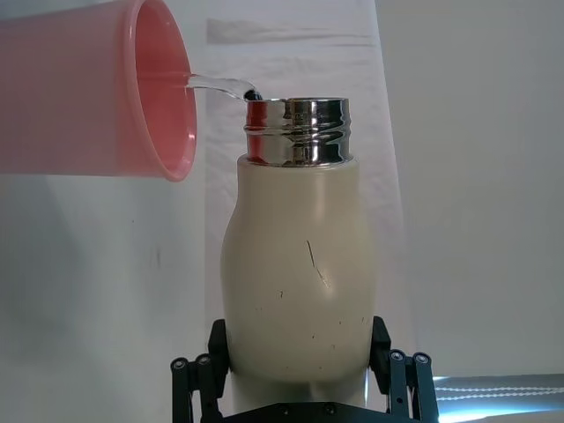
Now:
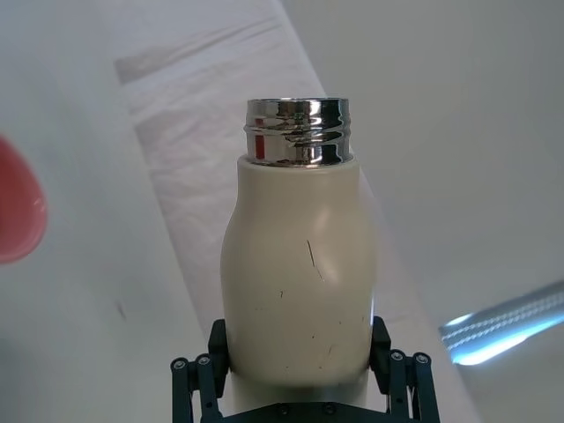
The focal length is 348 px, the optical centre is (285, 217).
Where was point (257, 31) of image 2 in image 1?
[348, 42]
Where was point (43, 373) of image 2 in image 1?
[95, 294]
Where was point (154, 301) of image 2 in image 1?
[181, 261]
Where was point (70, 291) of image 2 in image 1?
[129, 223]
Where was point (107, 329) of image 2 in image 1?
[144, 272]
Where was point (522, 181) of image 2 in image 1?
[536, 270]
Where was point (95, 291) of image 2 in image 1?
[145, 231]
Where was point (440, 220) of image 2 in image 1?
[448, 278]
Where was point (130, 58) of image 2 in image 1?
[219, 23]
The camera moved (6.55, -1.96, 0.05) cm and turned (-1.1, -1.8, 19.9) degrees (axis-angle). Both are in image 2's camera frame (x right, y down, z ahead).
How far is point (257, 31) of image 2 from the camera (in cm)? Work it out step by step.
Same point in image 1: (348, 42)
Lens distortion: small
Without the rotation = (348, 42) rotated by (1.1, 1.8, -19.9) degrees = (294, 20)
Shift in x = 294 − 257 = 37 px
Pixels from centre = 294 − 285 = 9 px
Depth = (focal length × move right − pixels from centre × move ahead) / shift = (348 × 6.55 − 9 × 0.05) / 37 = (2279.4 − 0.45) / 37 = 2278.95 / 37 = 61.6 cm
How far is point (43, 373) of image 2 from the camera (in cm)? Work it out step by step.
Same point in image 1: (95, 294)
Lens distortion: small
Without the rotation = (95, 294) rotated by (1.1, 1.8, -19.9) degrees = (145, 343)
Shift in x = 145 − 43 = 102 px
Pixels from centre = 145 − 285 = -140 px
Depth = (focal length × move right − pixels from centre × move ahead) / shift = (348 × 6.55 − (-140) × 0.05) / 102 = (2279.4 − (-7)) / 102 = 2286.4 / 102 = 22.4 cm
